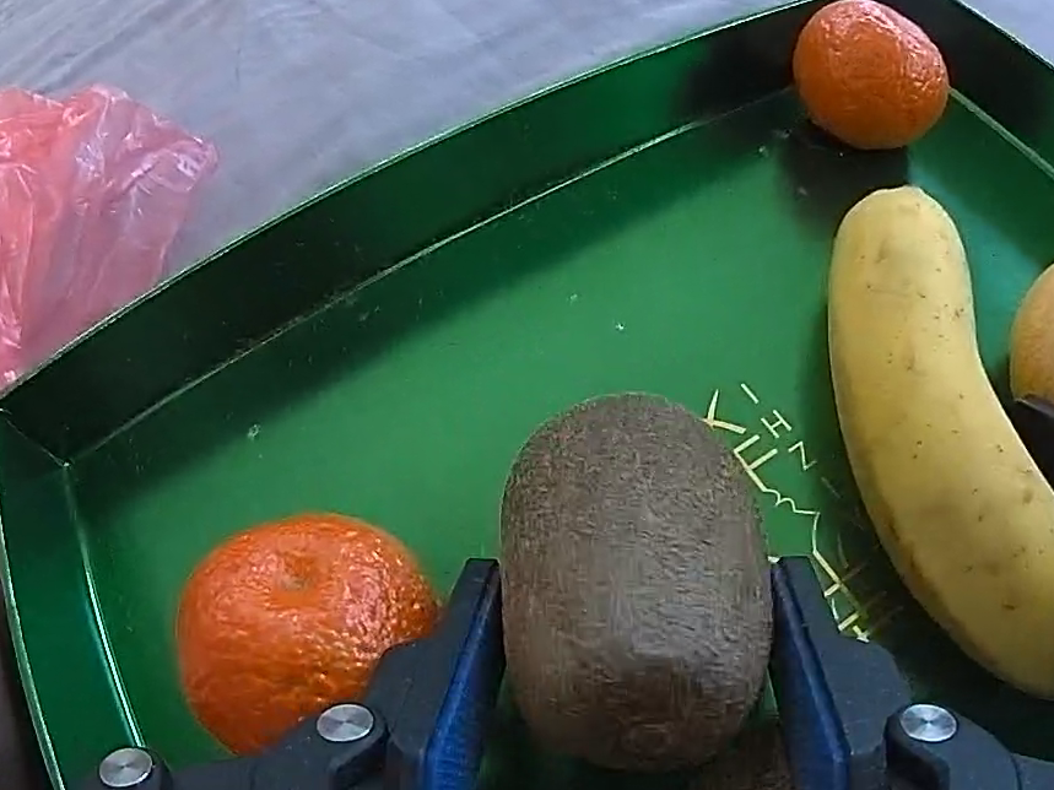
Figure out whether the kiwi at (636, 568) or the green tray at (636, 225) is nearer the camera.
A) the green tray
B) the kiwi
B) the kiwi
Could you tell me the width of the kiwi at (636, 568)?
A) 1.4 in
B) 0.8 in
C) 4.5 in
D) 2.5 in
A) 1.4 in
